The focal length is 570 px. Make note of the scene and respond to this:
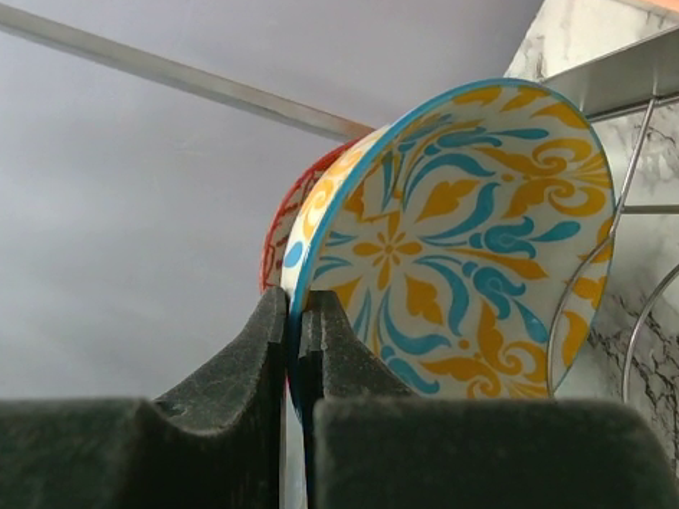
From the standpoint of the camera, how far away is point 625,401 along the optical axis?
220mm

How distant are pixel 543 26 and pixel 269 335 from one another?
0.36 metres

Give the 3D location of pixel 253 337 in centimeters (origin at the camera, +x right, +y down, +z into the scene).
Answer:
(-1.6, 1.5, 10.6)

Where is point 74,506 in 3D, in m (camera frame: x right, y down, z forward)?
(-0.014, 0.014, 0.031)

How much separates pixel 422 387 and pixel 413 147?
0.245 feet

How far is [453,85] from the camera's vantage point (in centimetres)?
46.4

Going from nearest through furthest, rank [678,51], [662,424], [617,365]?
[678,51], [662,424], [617,365]

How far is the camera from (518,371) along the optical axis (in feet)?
0.62

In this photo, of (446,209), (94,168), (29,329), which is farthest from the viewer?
(29,329)

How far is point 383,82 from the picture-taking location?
459 mm

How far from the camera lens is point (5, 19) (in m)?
0.27

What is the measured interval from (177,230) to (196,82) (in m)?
0.25

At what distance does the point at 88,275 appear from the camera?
21.70 inches

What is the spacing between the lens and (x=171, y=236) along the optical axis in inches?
20.86

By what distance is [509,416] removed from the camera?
0.04 m

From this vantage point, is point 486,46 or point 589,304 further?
point 486,46

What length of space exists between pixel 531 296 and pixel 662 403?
0.209 ft

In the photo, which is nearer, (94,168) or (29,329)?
(94,168)

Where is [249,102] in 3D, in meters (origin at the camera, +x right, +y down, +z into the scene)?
(-0.049, -0.083, 0.307)

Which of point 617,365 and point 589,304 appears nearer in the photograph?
point 589,304

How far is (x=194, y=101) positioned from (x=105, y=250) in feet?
0.59

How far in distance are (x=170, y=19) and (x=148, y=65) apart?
0.15m

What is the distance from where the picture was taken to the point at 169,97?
1.499 feet
